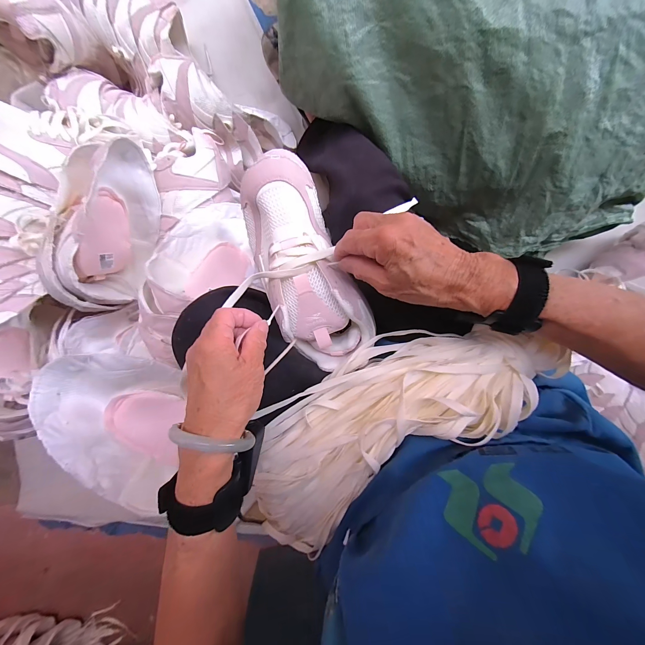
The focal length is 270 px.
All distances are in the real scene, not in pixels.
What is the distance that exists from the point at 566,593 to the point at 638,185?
0.684 meters

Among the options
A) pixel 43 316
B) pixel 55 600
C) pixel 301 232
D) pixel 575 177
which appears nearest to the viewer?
pixel 301 232

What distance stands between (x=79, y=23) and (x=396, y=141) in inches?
23.10

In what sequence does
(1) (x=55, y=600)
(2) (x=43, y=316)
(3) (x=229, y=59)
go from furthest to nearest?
(1) (x=55, y=600)
(3) (x=229, y=59)
(2) (x=43, y=316)

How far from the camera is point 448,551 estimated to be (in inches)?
7.62

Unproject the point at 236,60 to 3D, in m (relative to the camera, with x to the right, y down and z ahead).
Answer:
(-0.201, -0.614, 0.642)

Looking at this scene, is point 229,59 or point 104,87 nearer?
point 104,87

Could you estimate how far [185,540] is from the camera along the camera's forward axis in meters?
0.198

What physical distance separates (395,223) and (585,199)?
45.9 cm

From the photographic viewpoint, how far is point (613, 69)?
1.147 ft

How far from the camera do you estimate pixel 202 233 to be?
435mm

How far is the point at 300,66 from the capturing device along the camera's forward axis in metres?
0.405

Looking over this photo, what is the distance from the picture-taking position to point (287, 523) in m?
0.325

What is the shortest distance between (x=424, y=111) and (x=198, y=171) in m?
0.354

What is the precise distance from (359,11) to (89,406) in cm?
59.1

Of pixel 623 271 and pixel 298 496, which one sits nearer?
pixel 298 496

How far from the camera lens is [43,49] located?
460 millimetres

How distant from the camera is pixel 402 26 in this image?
342 mm

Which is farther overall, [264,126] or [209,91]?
[264,126]

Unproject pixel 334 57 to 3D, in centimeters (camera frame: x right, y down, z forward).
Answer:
(1.6, -35.6, 36.8)

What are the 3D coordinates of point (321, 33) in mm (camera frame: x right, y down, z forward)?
(-1, -376, 356)

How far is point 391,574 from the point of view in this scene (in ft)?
0.624

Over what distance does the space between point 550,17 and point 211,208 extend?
1.646 feet
